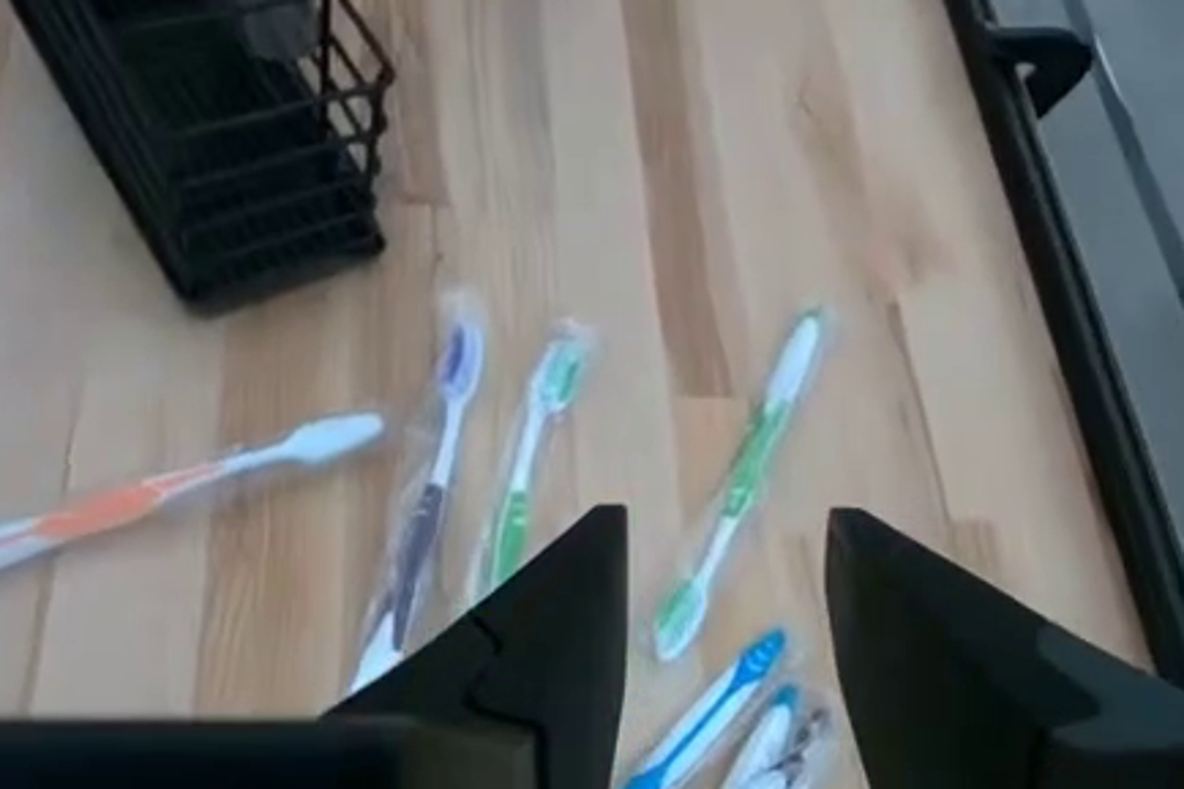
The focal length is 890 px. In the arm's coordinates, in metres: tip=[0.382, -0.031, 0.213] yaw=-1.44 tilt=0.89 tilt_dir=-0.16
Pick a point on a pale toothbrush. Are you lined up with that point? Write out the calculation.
Pale toothbrush: at (683, 607)
Going straight down, the gripper lands at: (454, 733)
Error right in the image ~ 0.081 m
Error up in the image ~ 0.047 m
Image right, in the arm's axes = (cos(yaw), sin(yaw)) = (cos(-1.44), sin(-1.44)) = (0.130, -0.991)
Image up, in the arm's axes = (-sin(yaw), cos(yaw)) = (0.991, 0.130)
Move = error right * image right + error up * image up = 0.081 * (0.130, -0.991) + 0.047 * (0.991, 0.130) = (0.057, -0.074) m
New position = tip + move = (0.382, -0.031) + (0.057, -0.074) = (0.439, -0.105) m
Distance to move = sqrt(0.057**2 + (-0.074)**2) = 0.093 m
Lined up (within 0.02 m)? 0.093 >= 0.02, so no
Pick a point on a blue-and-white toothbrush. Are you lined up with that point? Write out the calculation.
Blue-and-white toothbrush: at (718, 705)
Going straight down, the gripper lands at: (454, 733)
Error right in the image ~ 0.094 m
Error up in the image ~ 0.013 m
Image right, in the arm's axes = (cos(yaw), sin(yaw)) = (cos(-1.44), sin(-1.44)) = (0.130, -0.991)
Image up, in the arm's axes = (-sin(yaw), cos(yaw)) = (0.991, 0.130)
Move = error right * image right + error up * image up = 0.094 * (0.130, -0.991) + 0.013 * (0.991, 0.130) = (0.025, -0.091) m
New position = tip + move = (0.382, -0.031) + (0.025, -0.091) = (0.407, -0.122) m
Distance to move = sqrt(0.025**2 + (-0.091)**2) = 0.094 m
Lined up (within 0.02 m)? 0.094 >= 0.02, so no
